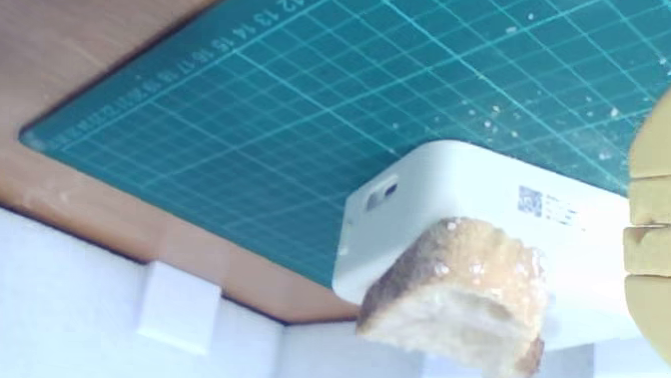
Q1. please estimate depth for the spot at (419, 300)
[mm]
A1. roughly 339 mm

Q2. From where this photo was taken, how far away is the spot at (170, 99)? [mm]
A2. roughly 377 mm

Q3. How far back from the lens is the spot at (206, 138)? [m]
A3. roughly 0.408 m

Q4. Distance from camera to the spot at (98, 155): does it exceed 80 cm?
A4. no

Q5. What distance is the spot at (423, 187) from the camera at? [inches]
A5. roughly 14.3 in

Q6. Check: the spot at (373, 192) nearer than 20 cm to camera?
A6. no

